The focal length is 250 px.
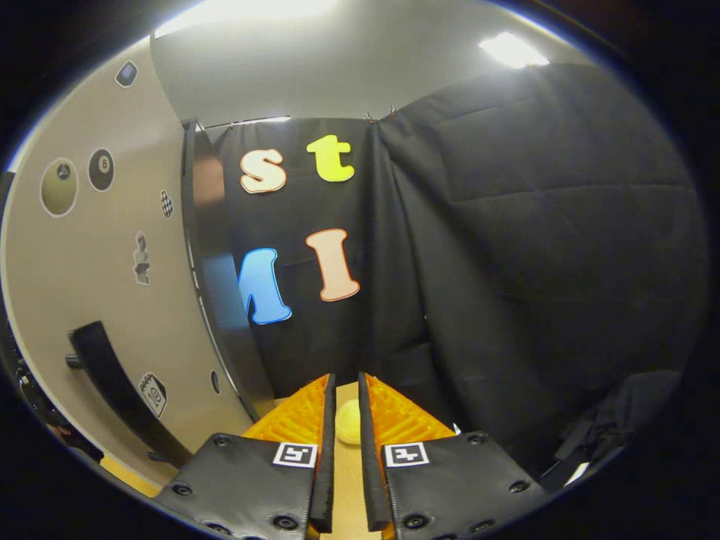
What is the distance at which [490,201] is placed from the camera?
0.705m

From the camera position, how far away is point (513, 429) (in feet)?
2.050

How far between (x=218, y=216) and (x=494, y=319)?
91.6 cm

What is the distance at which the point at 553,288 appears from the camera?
57.5 cm

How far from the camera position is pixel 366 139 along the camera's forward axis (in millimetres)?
1070

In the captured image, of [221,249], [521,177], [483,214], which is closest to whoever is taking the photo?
[221,249]

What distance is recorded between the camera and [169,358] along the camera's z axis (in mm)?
195

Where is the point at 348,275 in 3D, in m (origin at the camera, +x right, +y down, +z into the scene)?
(-0.046, 0.026, 0.983)

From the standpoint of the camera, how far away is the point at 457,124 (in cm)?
73.0

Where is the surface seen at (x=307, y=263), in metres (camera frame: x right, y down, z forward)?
(-0.204, -0.029, 0.929)

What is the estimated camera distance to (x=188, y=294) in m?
0.292

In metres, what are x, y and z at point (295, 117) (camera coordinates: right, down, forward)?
(-0.309, -0.877, 0.967)

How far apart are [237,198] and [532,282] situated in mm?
1096

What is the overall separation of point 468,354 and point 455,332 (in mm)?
114

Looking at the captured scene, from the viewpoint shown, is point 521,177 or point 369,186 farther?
point 369,186

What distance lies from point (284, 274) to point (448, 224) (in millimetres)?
652

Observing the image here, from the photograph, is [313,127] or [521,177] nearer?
[521,177]

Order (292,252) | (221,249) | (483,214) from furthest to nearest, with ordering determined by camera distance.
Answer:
(292,252), (483,214), (221,249)

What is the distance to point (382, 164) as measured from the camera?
103.7 cm

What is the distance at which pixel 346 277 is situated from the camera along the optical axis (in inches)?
38.56

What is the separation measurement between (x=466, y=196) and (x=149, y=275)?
0.895 meters

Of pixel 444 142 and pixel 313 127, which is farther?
pixel 313 127

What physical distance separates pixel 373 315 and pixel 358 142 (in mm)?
944
